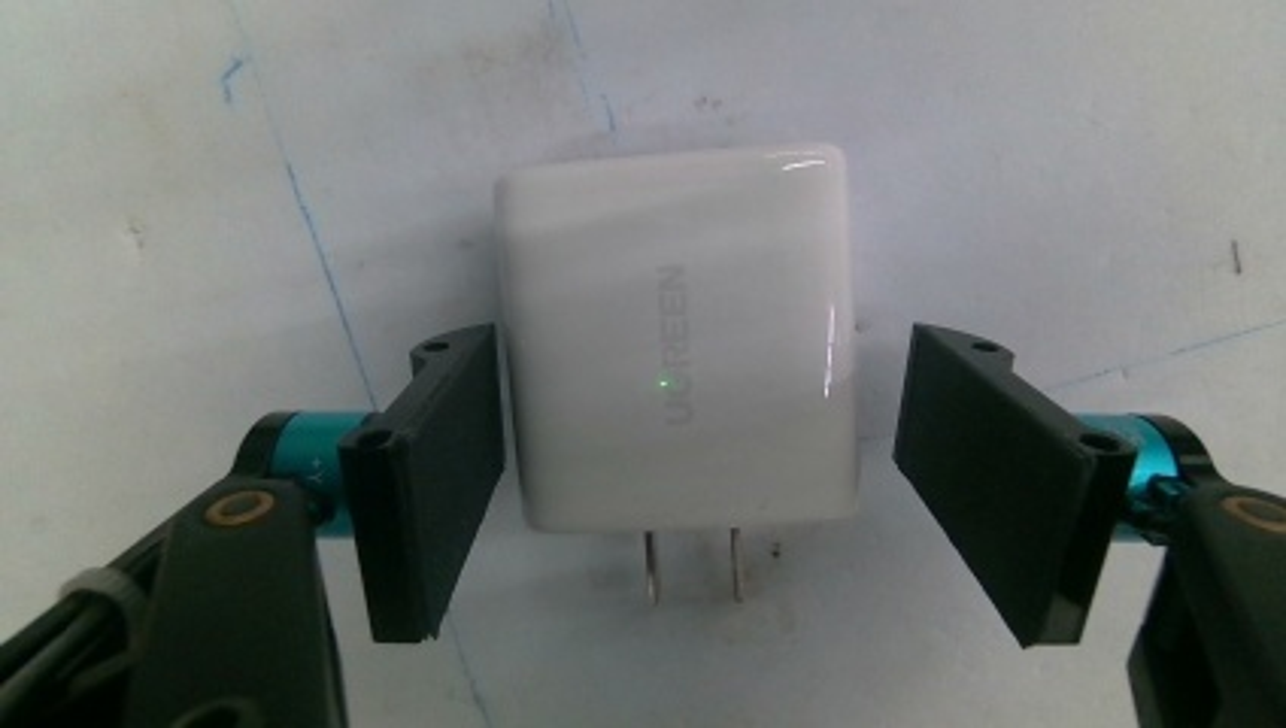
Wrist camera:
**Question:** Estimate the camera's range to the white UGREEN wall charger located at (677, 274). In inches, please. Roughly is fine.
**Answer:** approx. 3in

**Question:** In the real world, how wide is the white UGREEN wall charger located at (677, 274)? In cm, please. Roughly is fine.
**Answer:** approx. 4cm

